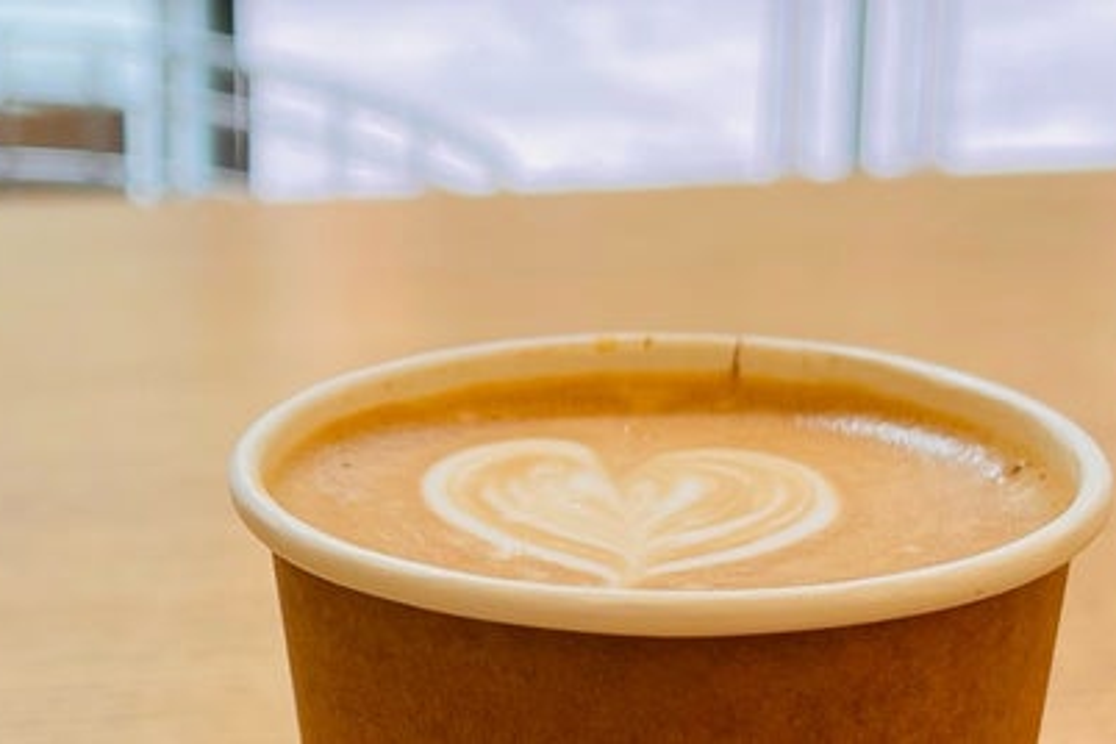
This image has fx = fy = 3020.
<question>How big is the white inner cup at (681, 609) along its longest side? Answer in a sentence.</question>
<answer>Tip to tip, the white inner cup at (681, 609) measures about 8.8 centimetres.</answer>
<question>Estimate how far from the lens the white inner cup at (681, 609) is. Answer in a sentence.</question>
<answer>Seen from the camera, the white inner cup at (681, 609) lies at a depth of 28.3 centimetres.</answer>
